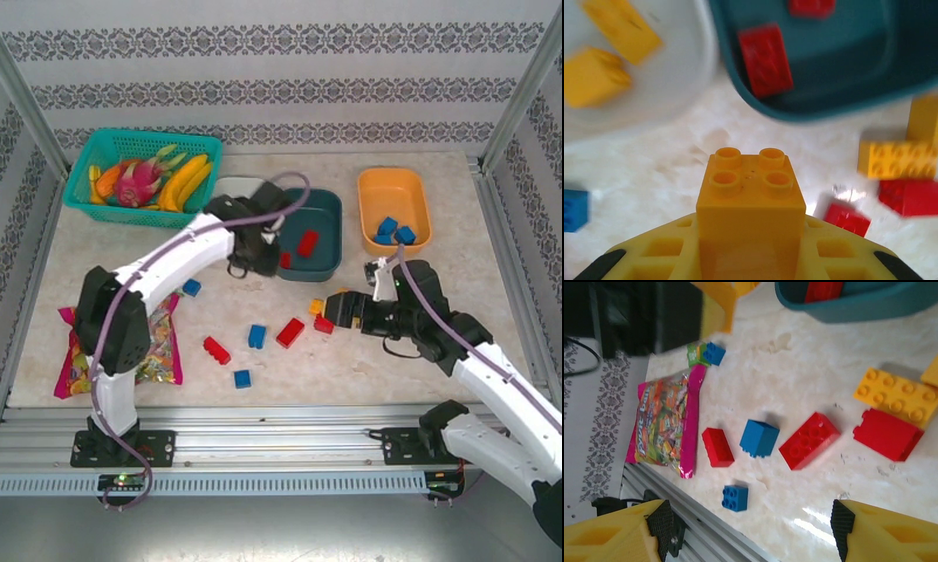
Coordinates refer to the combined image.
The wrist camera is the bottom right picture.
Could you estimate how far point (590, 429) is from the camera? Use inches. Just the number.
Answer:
25.9
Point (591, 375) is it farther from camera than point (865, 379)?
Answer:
Yes
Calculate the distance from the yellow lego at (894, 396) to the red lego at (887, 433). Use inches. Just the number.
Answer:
1.4
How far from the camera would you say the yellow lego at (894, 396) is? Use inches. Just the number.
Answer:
7.6
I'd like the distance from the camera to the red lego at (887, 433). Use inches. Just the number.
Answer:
7.2
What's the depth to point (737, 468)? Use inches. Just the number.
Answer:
13.9
